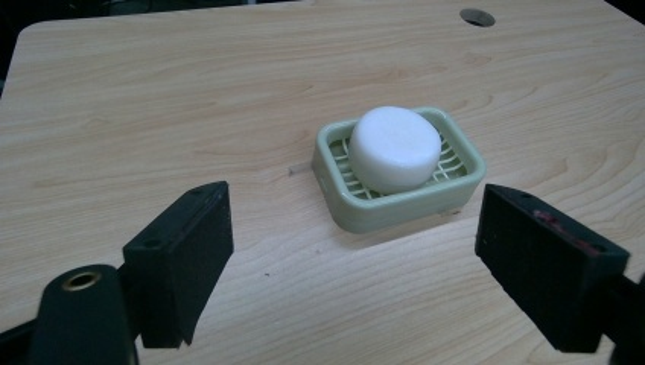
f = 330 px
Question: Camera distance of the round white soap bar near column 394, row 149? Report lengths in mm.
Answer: It's 227 millimetres away.

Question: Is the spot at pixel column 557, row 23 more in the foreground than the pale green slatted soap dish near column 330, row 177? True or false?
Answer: false

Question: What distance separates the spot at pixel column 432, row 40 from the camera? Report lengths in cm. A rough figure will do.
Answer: It's about 41 centimetres away.

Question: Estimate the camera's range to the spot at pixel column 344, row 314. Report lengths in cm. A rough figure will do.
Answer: I'd estimate 21 centimetres.

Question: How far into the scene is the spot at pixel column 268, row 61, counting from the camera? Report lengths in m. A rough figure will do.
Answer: It's 0.35 metres away.

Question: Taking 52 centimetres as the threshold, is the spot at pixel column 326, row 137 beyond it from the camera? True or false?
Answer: false

